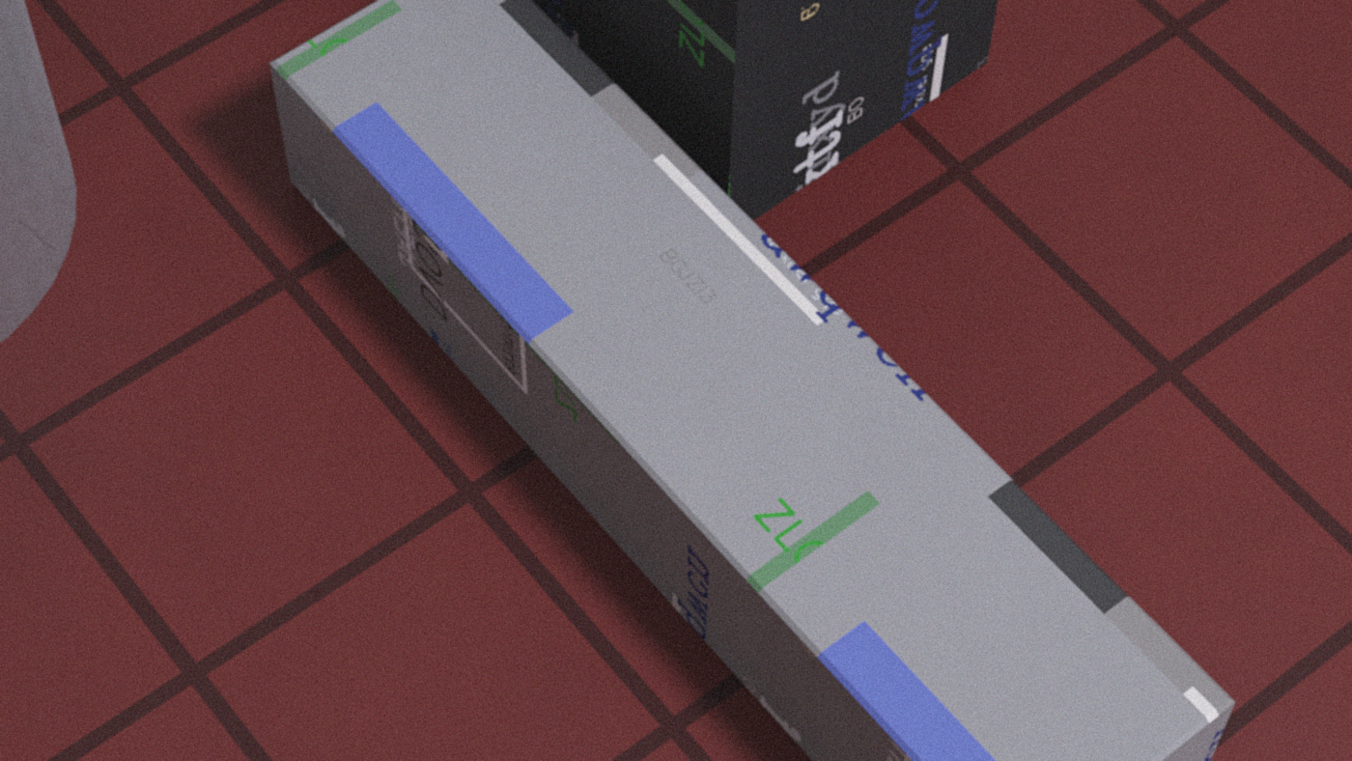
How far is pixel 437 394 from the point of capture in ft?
1.562

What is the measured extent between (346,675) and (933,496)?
10.2cm

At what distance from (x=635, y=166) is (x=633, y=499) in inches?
2.30

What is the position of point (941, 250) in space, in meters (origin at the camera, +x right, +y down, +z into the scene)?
(0.048, -0.024, 0.494)

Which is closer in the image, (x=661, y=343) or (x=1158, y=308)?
(x=661, y=343)

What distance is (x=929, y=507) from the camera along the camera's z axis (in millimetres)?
424

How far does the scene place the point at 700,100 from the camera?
47.0 cm

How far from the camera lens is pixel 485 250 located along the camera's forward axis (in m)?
0.449

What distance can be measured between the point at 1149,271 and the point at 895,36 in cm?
6.3

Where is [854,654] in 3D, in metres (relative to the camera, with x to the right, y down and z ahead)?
(0.027, 0.041, 0.410)

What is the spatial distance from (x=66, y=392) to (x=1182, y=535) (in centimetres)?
19.5

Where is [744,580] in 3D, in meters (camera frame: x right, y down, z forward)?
(0.010, 0.031, 0.418)

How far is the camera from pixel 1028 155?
506mm

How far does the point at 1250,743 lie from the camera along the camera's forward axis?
1.450ft

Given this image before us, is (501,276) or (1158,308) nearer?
(501,276)

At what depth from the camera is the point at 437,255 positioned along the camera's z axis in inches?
17.84

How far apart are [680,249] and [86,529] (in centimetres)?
11.2

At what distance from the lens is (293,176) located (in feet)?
1.629

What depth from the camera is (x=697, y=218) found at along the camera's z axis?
1.486 feet

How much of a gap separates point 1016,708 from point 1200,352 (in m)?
0.103
